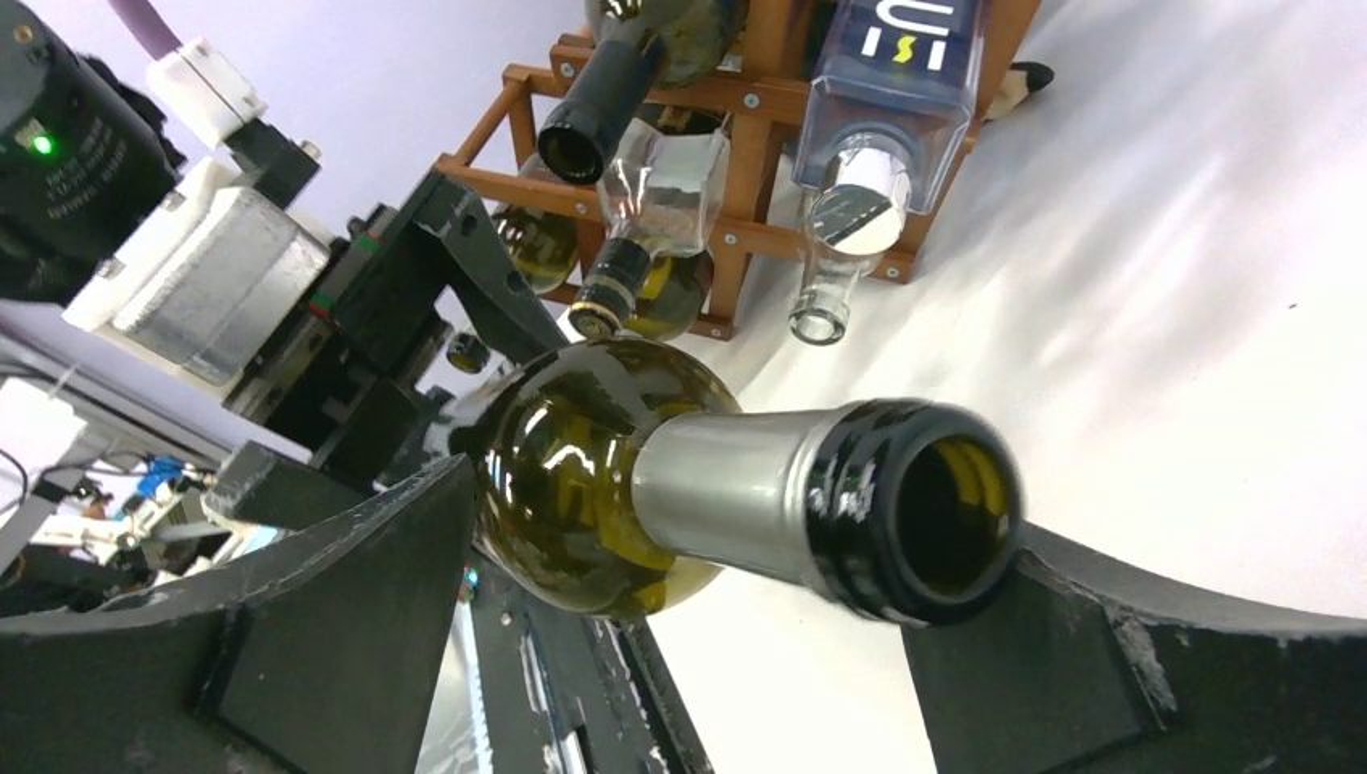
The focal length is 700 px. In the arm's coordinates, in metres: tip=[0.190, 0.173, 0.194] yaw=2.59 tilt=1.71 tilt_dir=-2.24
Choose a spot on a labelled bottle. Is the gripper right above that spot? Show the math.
Labelled bottle: at (895, 84)
Where the gripper would land: (1031, 746)
Offset right in the image ~ 0.080 m, after correcting for the viewing angle (in raw pixels, the point is left of the landing spot)
Offset up in the image ~ 0.161 m
Image right, in the arm's axes = (cos(yaw), sin(yaw)) = (cos(2.59), sin(2.59)) = (-0.852, 0.524)
Image up, in the arm's axes = (-sin(yaw), cos(yaw)) = (-0.524, -0.852)
Move = offset right * image right + offset up * image up = 0.080 * (-0.852, 0.524) + 0.161 * (-0.524, -0.852) = (-0.153, -0.095) m
Goal = tip + move = (0.190, 0.173) + (-0.153, -0.095) = (0.037, 0.078) m
Distance to move = sqrt((-0.153)**2 + (-0.095)**2) = 0.180 m
Lined up (within 0.02 m)? 0.180 >= 0.02, so no
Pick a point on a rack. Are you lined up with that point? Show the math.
Rack: at (761, 92)
Where the gripper would land: (1031, 746)
Offset right in the image ~ 0.028 m, after correcting for the viewing angle (in raw pixels, the point is left of the landing spot)
Offset up in the image ~ 0.265 m
Image right, in the arm's axes = (cos(yaw), sin(yaw)) = (cos(2.59), sin(2.59)) = (-0.852, 0.524)
Image up, in the arm's axes = (-sin(yaw), cos(yaw)) = (-0.524, -0.852)
Move = offset right * image right + offset up * image up = 0.028 * (-0.852, 0.524) + 0.265 * (-0.524, -0.852) = (-0.163, -0.211) m
Goal = tip + move = (0.190, 0.173) + (-0.163, -0.211) = (0.027, -0.038) m
Distance to move = sqrt((-0.163)**2 + (-0.211)**2) = 0.267 m
Lined up (within 0.02 m)? 0.267 >= 0.02, so no
